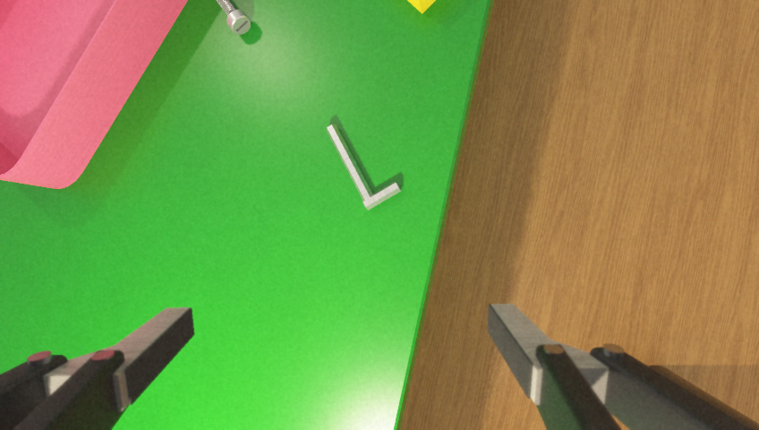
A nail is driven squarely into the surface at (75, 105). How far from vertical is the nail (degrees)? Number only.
90

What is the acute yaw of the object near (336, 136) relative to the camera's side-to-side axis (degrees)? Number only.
62

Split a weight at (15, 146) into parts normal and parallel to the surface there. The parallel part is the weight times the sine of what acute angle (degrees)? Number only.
0

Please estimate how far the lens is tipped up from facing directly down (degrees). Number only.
16

